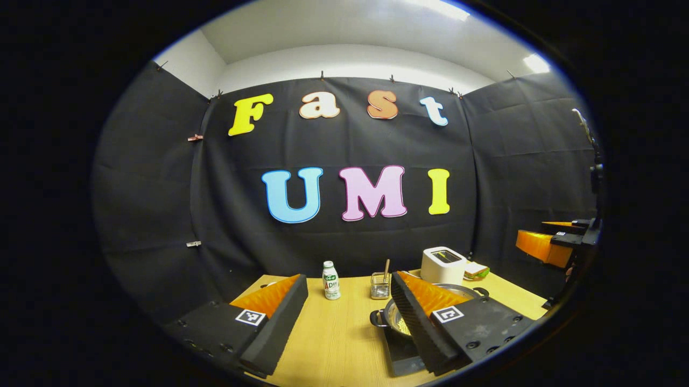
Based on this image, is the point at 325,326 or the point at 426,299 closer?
the point at 426,299

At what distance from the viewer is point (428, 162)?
2.745 ft

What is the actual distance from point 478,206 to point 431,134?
0.56m

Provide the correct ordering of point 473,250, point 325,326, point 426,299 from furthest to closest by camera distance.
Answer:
point 473,250 → point 325,326 → point 426,299

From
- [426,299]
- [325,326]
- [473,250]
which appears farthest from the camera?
[473,250]

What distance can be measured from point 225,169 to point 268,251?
585 millimetres

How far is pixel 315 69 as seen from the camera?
83.8cm

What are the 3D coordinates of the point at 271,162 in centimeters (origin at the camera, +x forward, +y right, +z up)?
(83.0, -38.1, 20.8)

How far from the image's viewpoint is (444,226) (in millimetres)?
824

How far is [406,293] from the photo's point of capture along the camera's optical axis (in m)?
0.09

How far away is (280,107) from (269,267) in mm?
1030

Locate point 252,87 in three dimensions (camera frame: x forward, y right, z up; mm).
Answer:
(820, -627, 845)

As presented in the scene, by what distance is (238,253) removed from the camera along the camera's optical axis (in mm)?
780

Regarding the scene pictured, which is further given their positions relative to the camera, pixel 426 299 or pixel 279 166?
pixel 279 166

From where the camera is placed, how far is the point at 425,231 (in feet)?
2.70

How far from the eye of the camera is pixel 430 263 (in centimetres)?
58.8

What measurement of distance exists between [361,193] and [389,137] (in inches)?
14.85

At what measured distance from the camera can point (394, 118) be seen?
2.788 ft

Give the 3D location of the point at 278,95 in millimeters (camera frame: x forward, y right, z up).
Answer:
(840, -413, 719)

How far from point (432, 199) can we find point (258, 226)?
36.62 inches

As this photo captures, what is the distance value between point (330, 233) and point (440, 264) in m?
0.53

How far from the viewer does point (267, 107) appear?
839 millimetres
